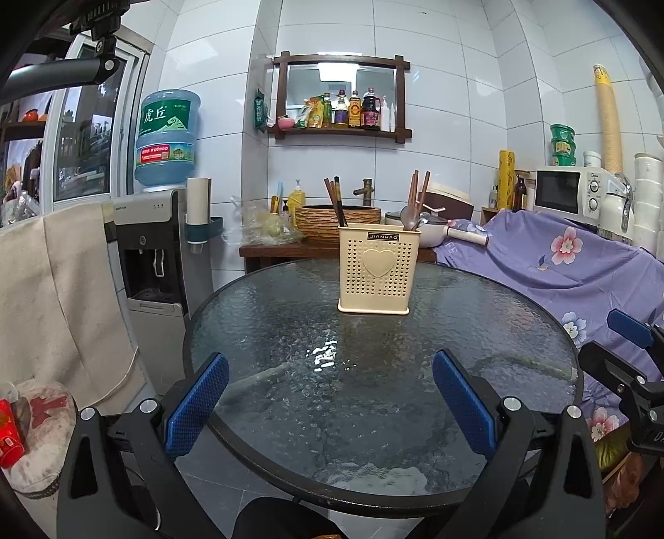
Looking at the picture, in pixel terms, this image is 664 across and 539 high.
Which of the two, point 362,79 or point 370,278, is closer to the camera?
point 370,278

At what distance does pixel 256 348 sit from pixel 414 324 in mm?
271

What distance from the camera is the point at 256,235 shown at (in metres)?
1.01

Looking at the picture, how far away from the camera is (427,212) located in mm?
1083

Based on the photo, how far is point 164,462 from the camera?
0.04 metres

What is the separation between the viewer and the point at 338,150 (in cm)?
127.5

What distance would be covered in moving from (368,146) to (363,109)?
0.736 ft

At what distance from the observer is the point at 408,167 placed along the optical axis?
1.30 meters

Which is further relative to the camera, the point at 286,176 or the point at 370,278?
the point at 286,176

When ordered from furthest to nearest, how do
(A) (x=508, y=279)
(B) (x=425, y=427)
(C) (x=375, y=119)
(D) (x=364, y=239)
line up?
1. (C) (x=375, y=119)
2. (A) (x=508, y=279)
3. (D) (x=364, y=239)
4. (B) (x=425, y=427)

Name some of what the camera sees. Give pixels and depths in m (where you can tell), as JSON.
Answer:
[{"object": "cream perforated utensil holder", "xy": [379, 270], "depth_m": 0.438}, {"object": "round glass table", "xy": [291, 332]}, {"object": "purple floral cloth", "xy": [573, 265]}, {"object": "microwave", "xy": [569, 193]}, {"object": "woven basin", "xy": [332, 222]}, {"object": "water dispenser", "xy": [154, 253]}]

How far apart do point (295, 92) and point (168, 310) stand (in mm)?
1311

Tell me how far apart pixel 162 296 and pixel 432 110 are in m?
1.68

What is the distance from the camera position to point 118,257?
0.76m

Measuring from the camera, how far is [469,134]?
47.31 inches

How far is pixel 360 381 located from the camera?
29.4 centimetres

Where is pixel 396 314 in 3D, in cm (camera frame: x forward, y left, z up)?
(46.5, -12.2, -6.6)

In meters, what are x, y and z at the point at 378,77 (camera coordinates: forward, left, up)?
(1.119, -0.271, 1.173)
